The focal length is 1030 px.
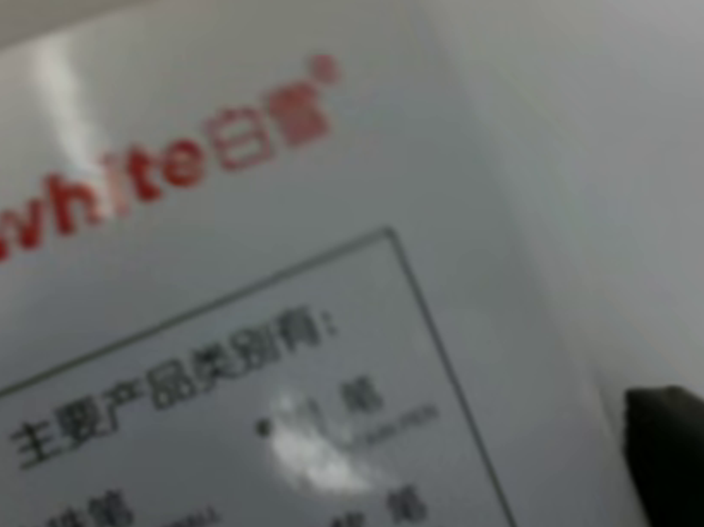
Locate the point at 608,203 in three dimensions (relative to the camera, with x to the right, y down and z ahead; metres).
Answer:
(0.030, -0.007, 0.119)

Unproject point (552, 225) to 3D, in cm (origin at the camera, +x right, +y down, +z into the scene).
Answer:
(2.3, -0.4, 11.8)

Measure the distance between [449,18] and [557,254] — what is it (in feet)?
0.097

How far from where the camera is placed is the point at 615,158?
0.393ft

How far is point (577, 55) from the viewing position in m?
0.119

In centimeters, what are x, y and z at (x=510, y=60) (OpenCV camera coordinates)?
(1.8, -2.3, 11.7)

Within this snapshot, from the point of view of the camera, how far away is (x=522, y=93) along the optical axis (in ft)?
0.386

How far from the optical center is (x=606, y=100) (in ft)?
0.392

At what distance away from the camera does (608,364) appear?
0.119 metres

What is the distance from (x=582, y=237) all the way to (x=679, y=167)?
15 millimetres

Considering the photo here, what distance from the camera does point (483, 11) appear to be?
0.384ft

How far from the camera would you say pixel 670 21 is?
0.121m

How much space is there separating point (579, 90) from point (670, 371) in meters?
0.034

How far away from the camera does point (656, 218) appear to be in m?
0.120

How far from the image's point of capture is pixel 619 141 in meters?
0.120
